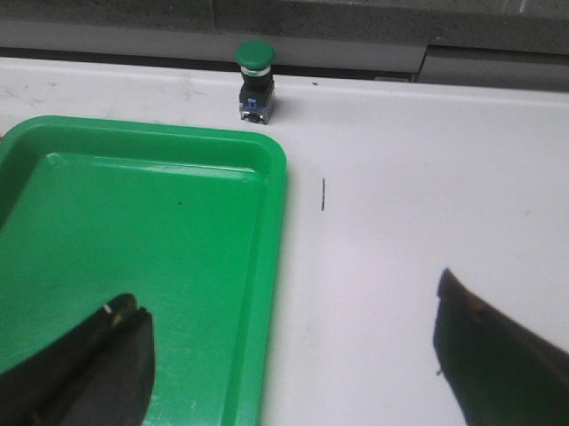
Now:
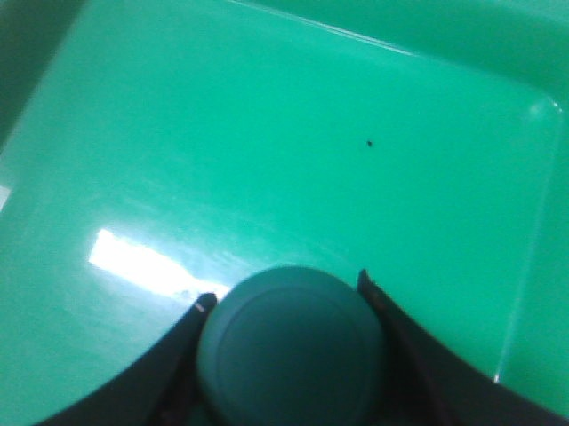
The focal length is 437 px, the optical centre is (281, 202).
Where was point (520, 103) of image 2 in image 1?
[248, 173]
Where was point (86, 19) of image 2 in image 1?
[32, 176]
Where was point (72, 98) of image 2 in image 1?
[28, 212]
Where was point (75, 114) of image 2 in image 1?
[30, 218]
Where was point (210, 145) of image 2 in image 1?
[103, 218]
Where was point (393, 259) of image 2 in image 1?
[197, 247]
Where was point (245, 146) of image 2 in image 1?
[121, 215]
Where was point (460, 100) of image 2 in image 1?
[222, 177]
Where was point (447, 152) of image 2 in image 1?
[218, 199]
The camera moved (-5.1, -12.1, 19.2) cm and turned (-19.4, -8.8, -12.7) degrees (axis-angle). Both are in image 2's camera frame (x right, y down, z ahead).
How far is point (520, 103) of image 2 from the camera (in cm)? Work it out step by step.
Same point in image 1: (248, 173)
Lens distortion: small
Corrected for the turn = (248, 173) rotated by (19.4, 8.8, 12.7) degrees = (341, 16)
Parallax in x = 341 − 520 = -179 px
Pixels from centre = 341 − 281 = 60 px
Depth = (focal length × move right − pixels from centre × move ahead) / parallax = (437 × (-5.1) − 60 × 19.2) / (-179) = (-2228.7 − 1152) / (-179) = -3380.7 / (-179) = 18.9 cm
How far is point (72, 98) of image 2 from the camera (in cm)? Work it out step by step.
Same point in image 1: (28, 212)
Lens distortion: small
Corrected for the turn = (28, 212) rotated by (19.4, 8.8, 12.7) degrees = (117, 15)
Parallax in y = 15 − 98 = -83 px
Pixels from centre = 15 − 202 = -187 px
Depth = (focal length × move down − pixels from centre × move ahead) / parallax = (437 × (-12.1) − (-187) × 19.2) / (-83) = (-5287.7 − (-3590.4)) / (-83) = -1697.3 / (-83) = 20.4 cm
